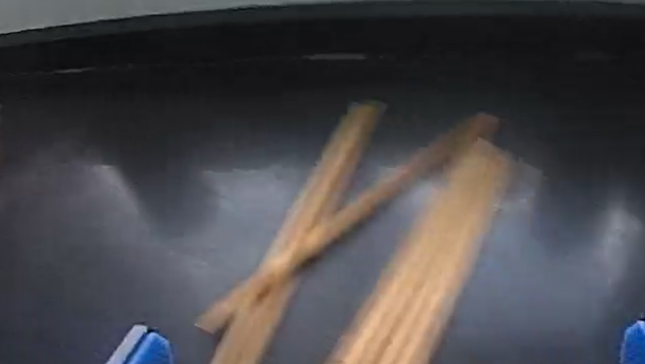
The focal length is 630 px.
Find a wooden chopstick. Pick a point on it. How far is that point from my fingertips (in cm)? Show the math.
Where the fingertips would meet: at (404, 337), depth ≈ 12.9 cm
Wooden chopstick: at (478, 127), depth ≈ 43.2 cm
Ahead = object depth - fingertip depth = 43.2 - 12.9 = 30.3 cm
Right of the fingertips ≈ 5.4 cm
Down from the fingertips ≈ -6.2 cm
Distance = sqrt(ahead^2 + right^2 + down^2) = sqrt(30.3^2 + 5.4^2 + (-6.2)^2) = 31.4 cm
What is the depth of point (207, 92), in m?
0.480
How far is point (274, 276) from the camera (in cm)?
37.6
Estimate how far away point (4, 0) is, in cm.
47.5
